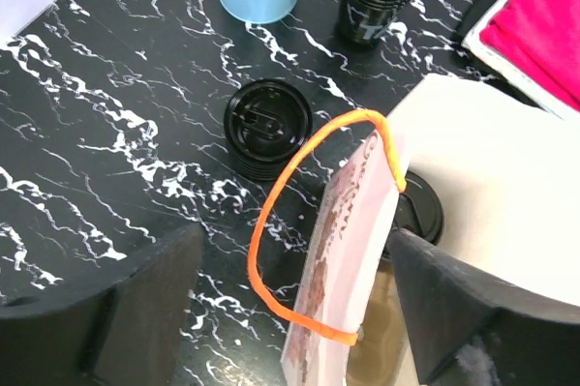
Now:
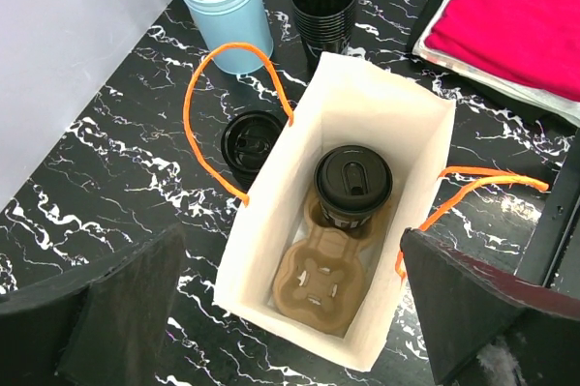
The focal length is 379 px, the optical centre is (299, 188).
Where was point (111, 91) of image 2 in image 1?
[73, 6]
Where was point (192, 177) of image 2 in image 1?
[172, 145]
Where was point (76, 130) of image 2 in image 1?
[15, 49]
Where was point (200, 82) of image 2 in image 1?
[197, 22]
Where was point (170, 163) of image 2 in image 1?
[145, 122]
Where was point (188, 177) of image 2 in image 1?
[167, 144]
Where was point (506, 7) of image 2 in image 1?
[579, 14]
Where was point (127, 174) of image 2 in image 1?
[84, 125]
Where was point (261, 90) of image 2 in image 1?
[275, 49]
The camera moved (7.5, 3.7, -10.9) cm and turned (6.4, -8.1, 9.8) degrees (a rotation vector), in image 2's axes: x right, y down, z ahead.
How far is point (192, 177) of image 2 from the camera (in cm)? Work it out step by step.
Same point in image 1: (172, 145)
Lens distortion: small
Without the rotation = (172, 145) rotated by (-6.4, 8.1, -9.8) degrees = (228, 205)
Disparity in x = 228 − 192 = 36 px
Pixels from centre = 228 − 299 = -71 px
Depth = (focal length × move right − pixels from centre × move ahead) / disparity = (379 × 7.5 − (-71) × (-10.9)) / 36 = (2842.5 − 773.9) / 36 = 2068.6 / 36 = 57.5 cm
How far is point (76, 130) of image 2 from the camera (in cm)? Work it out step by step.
Same point in image 1: (15, 49)
Lens distortion: small
Without the rotation = (15, 49) rotated by (-6.4, 8.1, -9.8) degrees = (83, 145)
Disparity in y = 145 − 130 = 15 px
Pixels from centre = 145 − 188 = -43 px
Depth = (focal length × move down − pixels from centre × move ahead) / disparity = (379 × 3.7 − (-43) × (-10.9)) / 15 = (1402.3 − 468.7) / 15 = 933.6 / 15 = 62.2 cm
